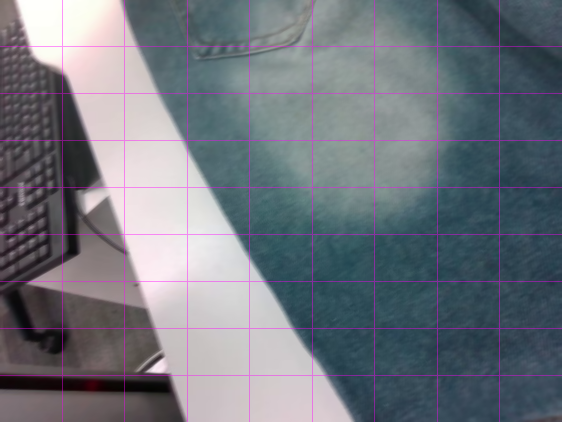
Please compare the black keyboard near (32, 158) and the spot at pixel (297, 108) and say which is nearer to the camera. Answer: spot at pixel (297, 108)
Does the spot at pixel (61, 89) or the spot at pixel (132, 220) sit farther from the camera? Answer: spot at pixel (61, 89)
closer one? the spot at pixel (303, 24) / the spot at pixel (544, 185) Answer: spot at pixel (544, 185)
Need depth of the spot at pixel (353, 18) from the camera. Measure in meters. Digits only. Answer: 0.264
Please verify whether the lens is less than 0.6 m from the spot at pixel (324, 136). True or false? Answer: True.
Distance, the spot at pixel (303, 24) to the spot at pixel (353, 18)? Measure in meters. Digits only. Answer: 0.028
